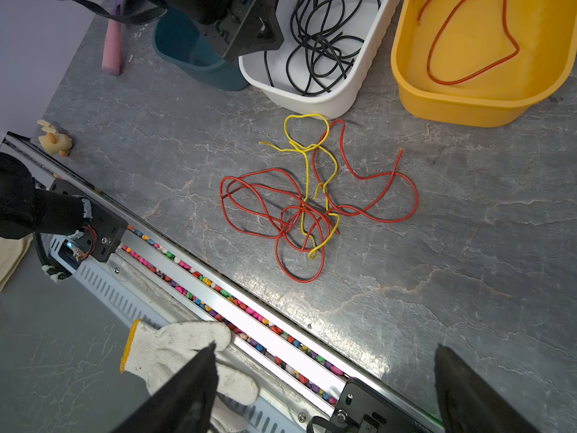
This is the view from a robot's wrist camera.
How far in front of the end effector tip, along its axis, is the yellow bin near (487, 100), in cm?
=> 19.7 cm
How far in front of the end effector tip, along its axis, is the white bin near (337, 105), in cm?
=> 27.4 cm
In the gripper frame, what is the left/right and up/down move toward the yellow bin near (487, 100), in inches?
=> Right by 6.2 in, then up by 2.8 in
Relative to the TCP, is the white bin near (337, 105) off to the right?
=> Yes
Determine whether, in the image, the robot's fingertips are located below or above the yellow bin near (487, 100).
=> Below
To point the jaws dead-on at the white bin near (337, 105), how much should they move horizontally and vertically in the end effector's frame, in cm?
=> Right by 1.9 cm, then up by 6.2 cm
